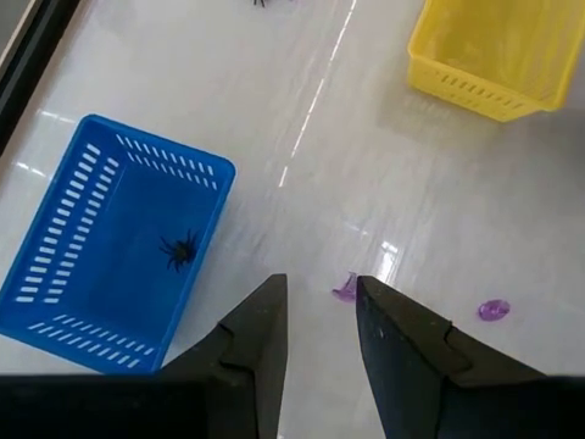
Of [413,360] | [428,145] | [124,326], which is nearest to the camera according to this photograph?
[413,360]

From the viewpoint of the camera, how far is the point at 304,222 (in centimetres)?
31.4

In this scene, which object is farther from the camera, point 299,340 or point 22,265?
point 299,340

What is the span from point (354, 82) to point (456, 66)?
8.7 cm

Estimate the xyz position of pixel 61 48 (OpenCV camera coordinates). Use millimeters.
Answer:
(-201, -149, 339)

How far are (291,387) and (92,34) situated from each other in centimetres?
33.9

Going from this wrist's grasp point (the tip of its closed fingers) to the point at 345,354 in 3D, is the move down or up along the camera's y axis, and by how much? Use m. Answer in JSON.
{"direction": "down", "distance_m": 0.081}

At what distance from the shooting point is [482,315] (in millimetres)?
302

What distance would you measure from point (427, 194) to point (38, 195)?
1.037 ft

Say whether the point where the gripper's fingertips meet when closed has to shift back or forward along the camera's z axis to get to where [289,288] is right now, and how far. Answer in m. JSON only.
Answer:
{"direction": "forward", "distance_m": 0.195}

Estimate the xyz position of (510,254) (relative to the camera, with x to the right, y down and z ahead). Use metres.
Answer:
(0.171, 0.027, 0.311)

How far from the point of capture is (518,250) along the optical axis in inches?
12.27

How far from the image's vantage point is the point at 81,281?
0.298 metres

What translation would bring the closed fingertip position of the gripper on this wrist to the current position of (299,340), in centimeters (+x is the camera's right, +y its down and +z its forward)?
(-0.4, 7.2, 18.9)

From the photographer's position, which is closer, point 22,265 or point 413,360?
point 413,360

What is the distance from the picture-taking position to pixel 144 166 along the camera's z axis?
31.2cm

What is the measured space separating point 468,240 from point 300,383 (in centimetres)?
17.1

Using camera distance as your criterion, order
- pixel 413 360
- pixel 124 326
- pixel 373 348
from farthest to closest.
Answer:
pixel 124 326
pixel 373 348
pixel 413 360

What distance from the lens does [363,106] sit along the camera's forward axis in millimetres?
332

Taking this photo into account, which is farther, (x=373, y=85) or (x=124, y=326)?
(x=373, y=85)

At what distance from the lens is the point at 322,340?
29.8 cm

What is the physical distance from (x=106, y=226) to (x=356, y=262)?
0.649 ft

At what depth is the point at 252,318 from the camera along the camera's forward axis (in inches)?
3.02

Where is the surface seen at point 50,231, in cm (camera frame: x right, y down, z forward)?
(-16.5, 0.8, 26.5)

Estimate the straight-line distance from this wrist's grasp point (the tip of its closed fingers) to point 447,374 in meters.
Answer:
0.053

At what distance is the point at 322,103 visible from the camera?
0.333 metres

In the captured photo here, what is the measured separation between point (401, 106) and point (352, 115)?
0.042 m
